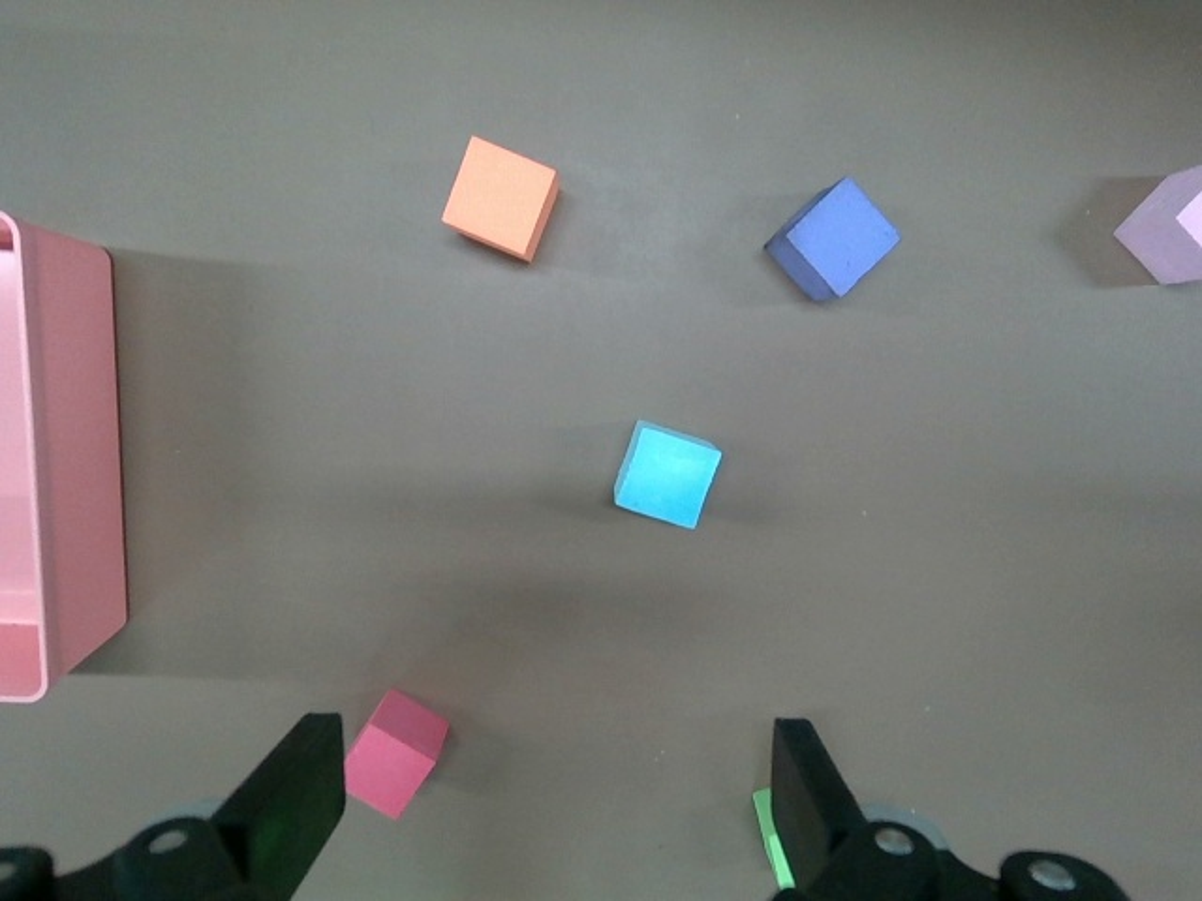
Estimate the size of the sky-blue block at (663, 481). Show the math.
Actual span ~ 6.4 cm
Edges: (652, 517), (680, 434)
Span in the image = sqrt((680 - 652)**2 + (517 - 434)**2) = 88 px
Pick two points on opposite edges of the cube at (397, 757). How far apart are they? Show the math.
Actual span ~ 5.9 cm
Edges: (362, 734), (426, 776)
Span in the image = sqrt((426 - 362)**2 + (776 - 734)**2) = 77 px
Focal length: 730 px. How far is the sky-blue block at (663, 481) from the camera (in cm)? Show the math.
Distance from the camera = focal length * actual span / span in the image = 730 * 6.4 / 88 = 53.1 cm
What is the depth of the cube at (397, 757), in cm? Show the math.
Distance from the camera = focal length * actual span / span in the image = 730 * 5.9 / 77 = 55.9 cm
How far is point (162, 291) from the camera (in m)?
0.547
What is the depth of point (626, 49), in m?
0.531
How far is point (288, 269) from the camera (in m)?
0.548
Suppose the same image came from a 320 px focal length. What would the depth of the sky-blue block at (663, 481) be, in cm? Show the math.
Distance from the camera = focal length * actual span / span in the image = 320 * 6.4 / 88 = 23.3 cm
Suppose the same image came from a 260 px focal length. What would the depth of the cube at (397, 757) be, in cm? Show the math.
Distance from the camera = focal length * actual span / span in the image = 260 * 5.9 / 77 = 19.9 cm
